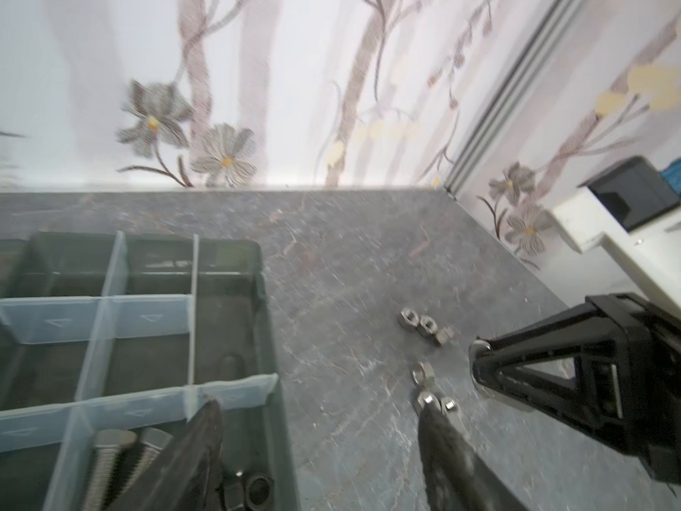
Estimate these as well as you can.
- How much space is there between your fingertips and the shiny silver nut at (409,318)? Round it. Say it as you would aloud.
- Thirty centimetres
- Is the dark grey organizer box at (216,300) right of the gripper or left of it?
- Left
